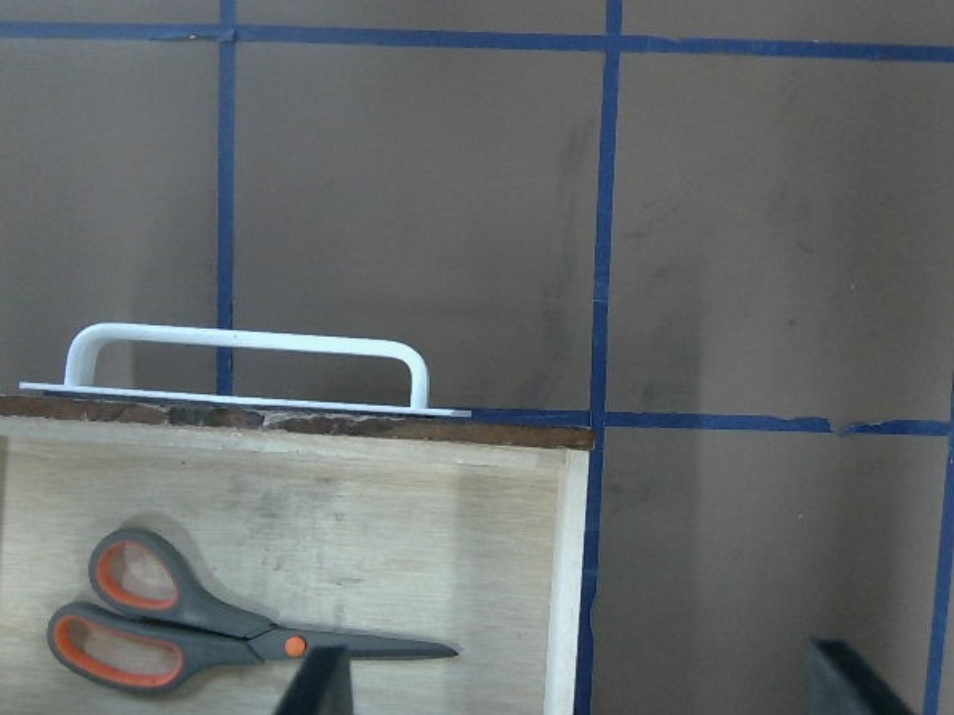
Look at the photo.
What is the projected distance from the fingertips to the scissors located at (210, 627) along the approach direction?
About 20.2cm

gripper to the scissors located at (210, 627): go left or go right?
Left

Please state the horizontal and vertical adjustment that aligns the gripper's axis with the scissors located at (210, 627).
Left 16.4cm / down 8.1cm

